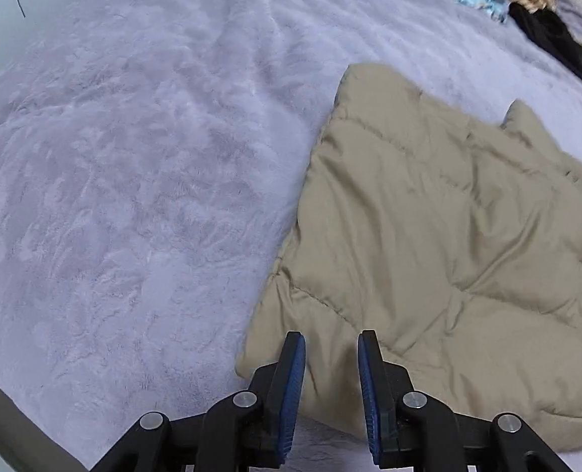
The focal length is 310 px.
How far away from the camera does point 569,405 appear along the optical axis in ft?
0.412

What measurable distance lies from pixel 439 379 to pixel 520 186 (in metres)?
0.158

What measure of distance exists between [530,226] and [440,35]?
1.223 feet

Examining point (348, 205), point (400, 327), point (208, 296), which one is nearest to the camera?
point (400, 327)

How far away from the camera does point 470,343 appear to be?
0.504ft

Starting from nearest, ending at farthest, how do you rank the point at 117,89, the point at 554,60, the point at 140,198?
the point at 140,198, the point at 117,89, the point at 554,60

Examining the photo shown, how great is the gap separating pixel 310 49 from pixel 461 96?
0.195 m

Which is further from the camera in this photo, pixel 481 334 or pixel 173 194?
pixel 173 194

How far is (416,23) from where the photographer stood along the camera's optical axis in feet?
1.225

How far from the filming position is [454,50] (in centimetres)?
36.1

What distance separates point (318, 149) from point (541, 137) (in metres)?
0.263

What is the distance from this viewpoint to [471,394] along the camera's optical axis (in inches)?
5.47

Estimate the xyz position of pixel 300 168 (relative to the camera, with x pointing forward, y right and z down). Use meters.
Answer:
(0.252, 0.007, -0.056)

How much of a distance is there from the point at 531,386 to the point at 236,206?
242 mm

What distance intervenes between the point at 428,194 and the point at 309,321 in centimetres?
11.0

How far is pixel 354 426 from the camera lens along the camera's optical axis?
0.419 feet

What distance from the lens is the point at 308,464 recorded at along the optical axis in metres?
0.149

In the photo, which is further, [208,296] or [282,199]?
[282,199]

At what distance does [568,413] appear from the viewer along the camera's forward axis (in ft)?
0.411

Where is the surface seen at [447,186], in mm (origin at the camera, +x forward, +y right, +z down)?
(188, 104, -35)

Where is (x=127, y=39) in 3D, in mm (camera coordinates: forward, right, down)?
(307, -225, -259)

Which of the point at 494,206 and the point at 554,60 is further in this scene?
the point at 554,60

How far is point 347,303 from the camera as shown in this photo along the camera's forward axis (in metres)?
0.148
